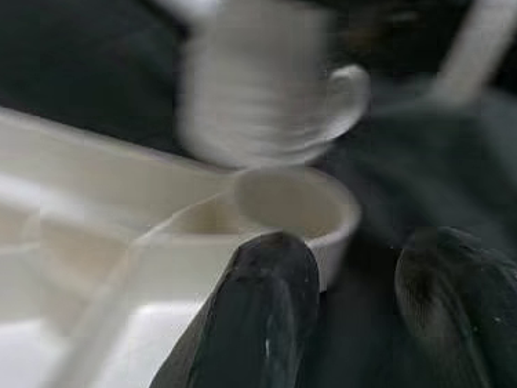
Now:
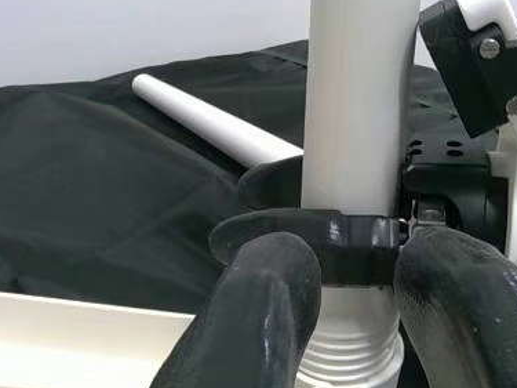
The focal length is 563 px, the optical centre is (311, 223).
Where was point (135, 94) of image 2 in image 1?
out of view
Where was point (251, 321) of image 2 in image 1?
on the gripper
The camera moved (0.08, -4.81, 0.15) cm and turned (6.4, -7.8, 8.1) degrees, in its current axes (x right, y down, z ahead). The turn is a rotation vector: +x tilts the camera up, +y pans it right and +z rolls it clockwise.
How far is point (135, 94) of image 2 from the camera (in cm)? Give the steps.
Same point in image 1: out of view, so can't triangulate
Estimated depth ≈ 61.9 cm
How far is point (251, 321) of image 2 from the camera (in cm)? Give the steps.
Same point in image 1: it moves with the camera, so can't triangulate
Estimated depth ≈ 6.8 cm
